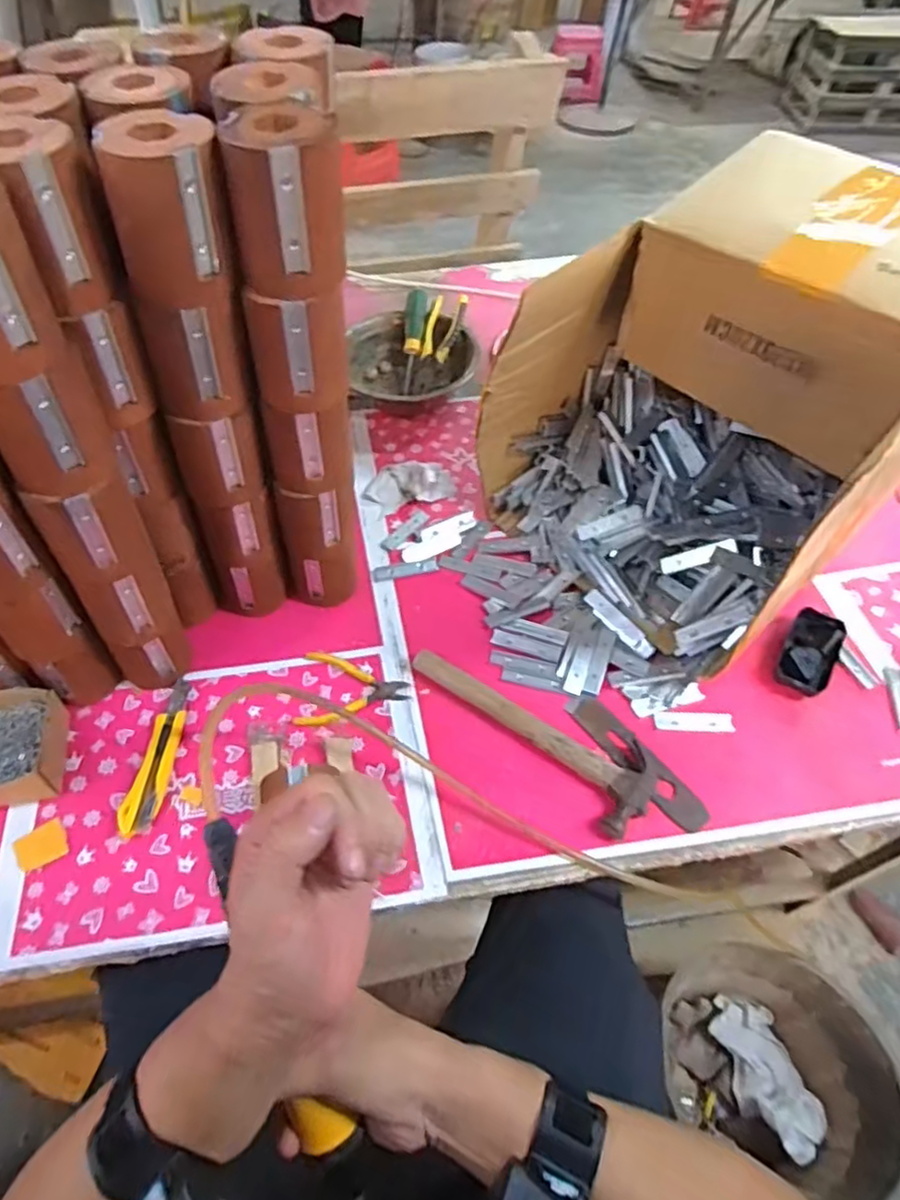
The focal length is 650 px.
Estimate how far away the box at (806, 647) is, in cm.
72.8
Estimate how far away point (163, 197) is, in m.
0.424
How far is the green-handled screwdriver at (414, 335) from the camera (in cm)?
104.6
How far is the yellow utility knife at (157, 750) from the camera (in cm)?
68.2
